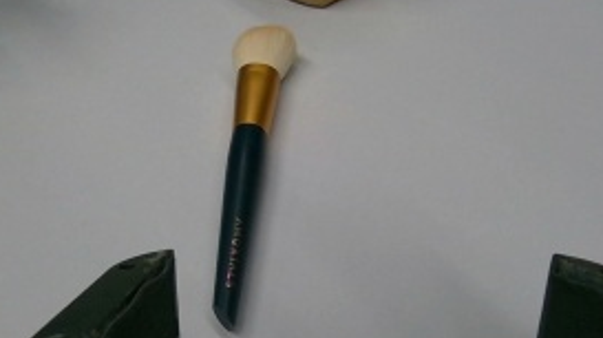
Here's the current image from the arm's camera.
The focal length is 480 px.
Is the gold ferrule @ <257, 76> too wide to fit between gripper fingers opened all the way to 0.8 centimeters? Reply YES or NO. Answer: YES
The spot occupied by the gold ferrule @ <257, 76> is where the brush @ <263, 47> needs to end up; what move in the camera's left/right, up/down and forward/back directions gets it there? A rough figure will do. Answer: 0 centimeters to the left, then 2 centimeters down, then 1 centimeter back
